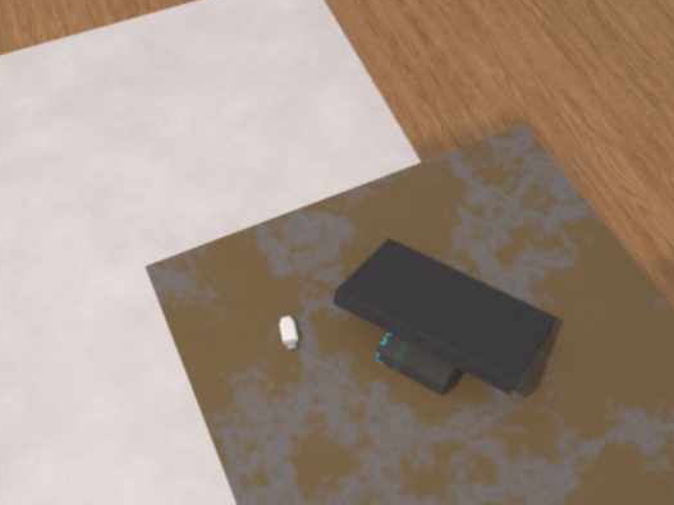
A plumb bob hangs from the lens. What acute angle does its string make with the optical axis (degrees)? 35
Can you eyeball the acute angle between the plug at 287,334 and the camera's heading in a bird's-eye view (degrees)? 9
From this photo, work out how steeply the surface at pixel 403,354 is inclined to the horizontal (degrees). 1
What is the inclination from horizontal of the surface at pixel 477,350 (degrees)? 18
